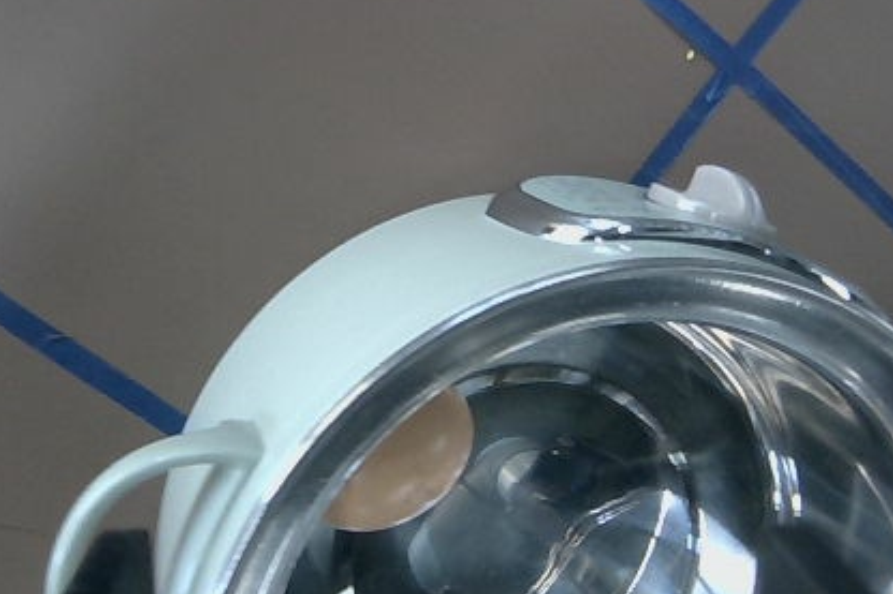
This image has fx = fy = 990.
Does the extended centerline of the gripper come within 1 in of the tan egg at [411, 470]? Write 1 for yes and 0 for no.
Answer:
0
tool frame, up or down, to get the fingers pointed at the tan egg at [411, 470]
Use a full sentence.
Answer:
To aim directly at the tan egg at [411, 470], the end effector must shift, in its own frame, down.
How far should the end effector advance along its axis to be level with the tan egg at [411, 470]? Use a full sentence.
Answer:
The fingertips would draw even with the tan egg at [411, 470] after a forward move of 145 mm.
